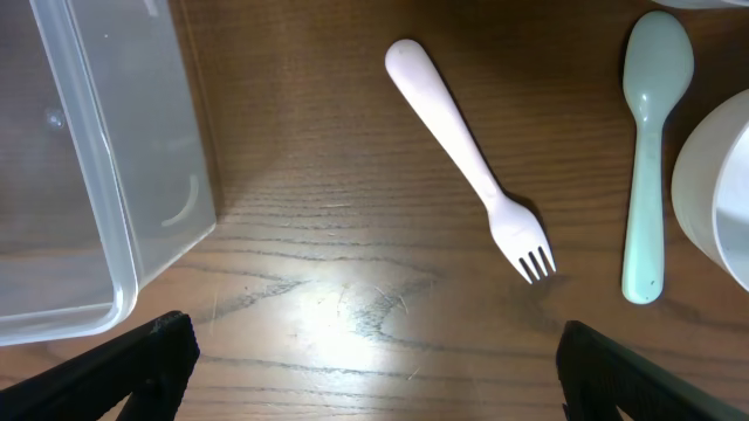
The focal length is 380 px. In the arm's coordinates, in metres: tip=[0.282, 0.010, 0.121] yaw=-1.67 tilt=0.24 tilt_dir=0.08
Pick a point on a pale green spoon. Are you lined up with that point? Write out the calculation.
Pale green spoon: pixel (659, 62)
Spot straight below the gripper: (382, 223)
Error right in the image ≈ 0.139 m
Error up in the image ≈ 0.090 m
Image right, in the arm's axes = (cos(yaw), sin(yaw)) = (cos(-1.67), sin(-1.67)) = (-0.099, -0.995)
Image up, in the arm's axes = (-sin(yaw), cos(yaw)) = (0.995, -0.099)
Move = error right * image right + error up * image up = 0.139 * (-0.099, -0.995) + 0.090 * (0.995, -0.099) = (0.076, -0.147) m
Goal = tip + move = (0.282, 0.010) + (0.076, -0.147) = (0.358, -0.137) m
Distance to move = sqrt(0.076^2 + (-0.147)^2) = 0.165 m
Lined up (within 0.02 m)? 0.165 >= 0.02, so no
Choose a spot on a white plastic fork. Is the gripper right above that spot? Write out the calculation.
White plastic fork: pixel (519, 235)
Spot straight below the gripper: (382, 223)
Error right in the image ≈ 0.078 m
Error up in the image ≈ -0.003 m
Image right, in the arm's axes = (cos(yaw), sin(yaw)) = (cos(-1.67), sin(-1.67)) = (-0.099, -0.995)
Image up, in the arm's axes = (-sin(yaw), cos(yaw)) = (0.995, -0.099)
Move = error right * image right + error up * image up = 0.078 * (-0.099, -0.995) + (-0.003) * (0.995, -0.099) = (-0.011, -0.077) m
Goal = tip + move = (0.282, 0.010) + (-0.011, -0.077) = (0.271, -0.067) m
Distance to move = sqrt((-0.011)^2 + (-0.077)^2) = 0.078 m
Lined up (within 0.02 m)? 0.078 >= 0.02, so no
